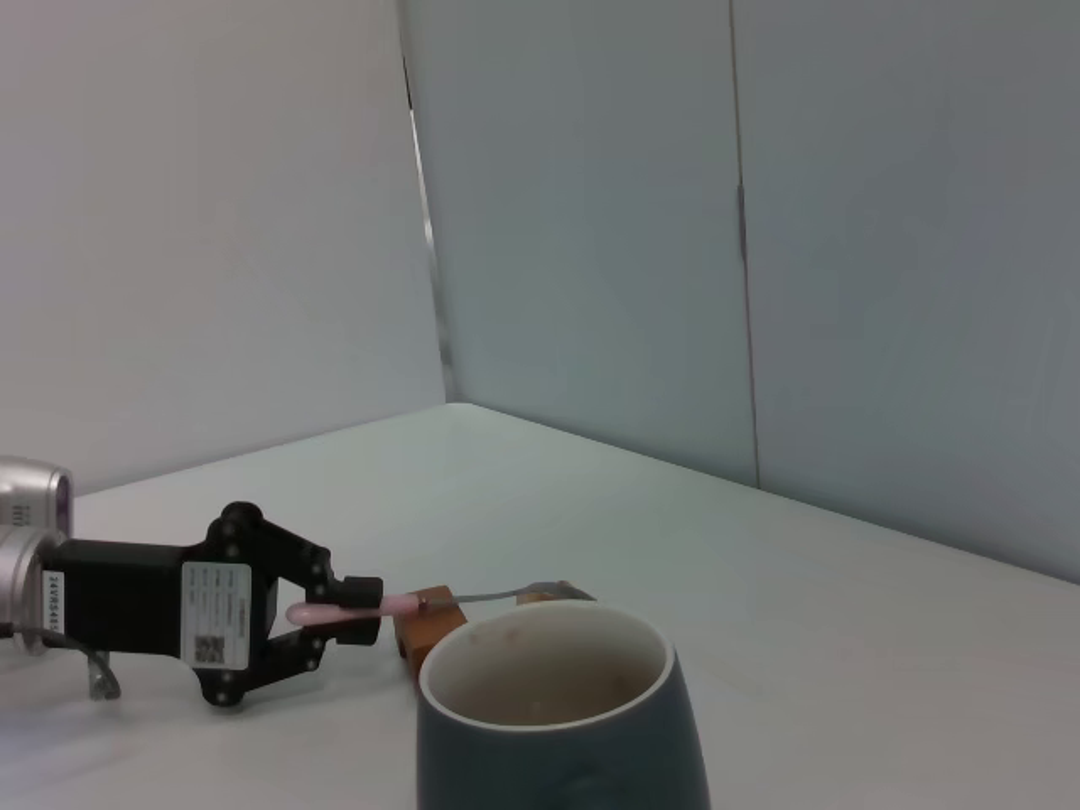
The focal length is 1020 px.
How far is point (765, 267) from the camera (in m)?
0.653
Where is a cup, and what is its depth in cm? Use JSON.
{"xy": [557, 701], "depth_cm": 33.4}
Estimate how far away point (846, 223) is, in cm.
59.3
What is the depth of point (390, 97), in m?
0.943
